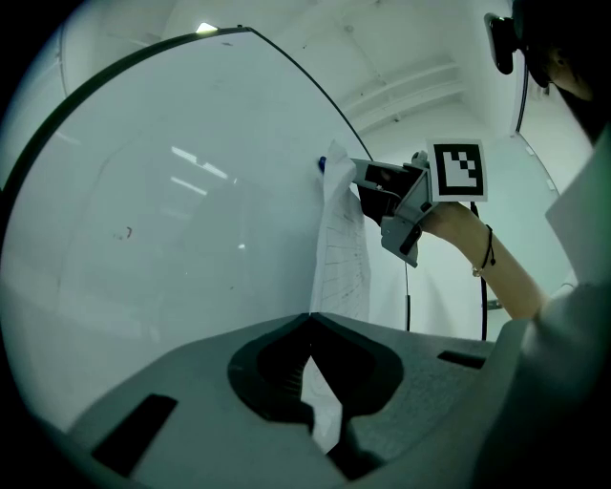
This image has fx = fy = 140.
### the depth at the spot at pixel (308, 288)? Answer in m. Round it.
approx. 0.15m

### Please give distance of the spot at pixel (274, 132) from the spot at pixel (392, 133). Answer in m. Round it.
approx. 2.56m

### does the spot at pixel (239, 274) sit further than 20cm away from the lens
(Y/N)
N

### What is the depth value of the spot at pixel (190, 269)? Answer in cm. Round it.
approx. 8cm

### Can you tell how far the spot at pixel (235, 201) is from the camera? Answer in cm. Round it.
approx. 10cm

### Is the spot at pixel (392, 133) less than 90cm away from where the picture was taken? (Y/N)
N

